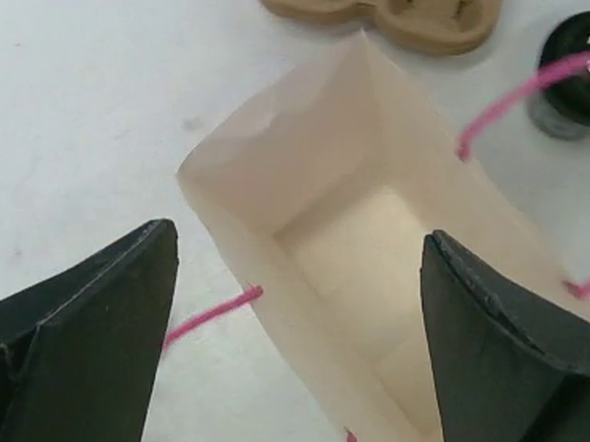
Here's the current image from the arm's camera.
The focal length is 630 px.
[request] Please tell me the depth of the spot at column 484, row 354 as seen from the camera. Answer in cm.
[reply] about 9.1 cm
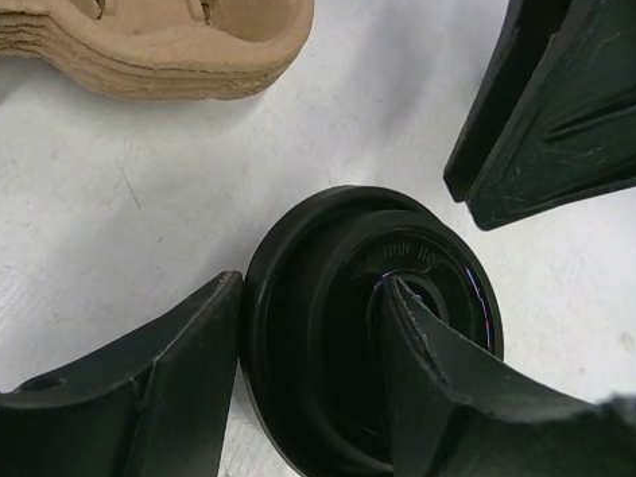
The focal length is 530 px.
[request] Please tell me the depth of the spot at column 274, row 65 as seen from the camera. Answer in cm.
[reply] about 18.3 cm
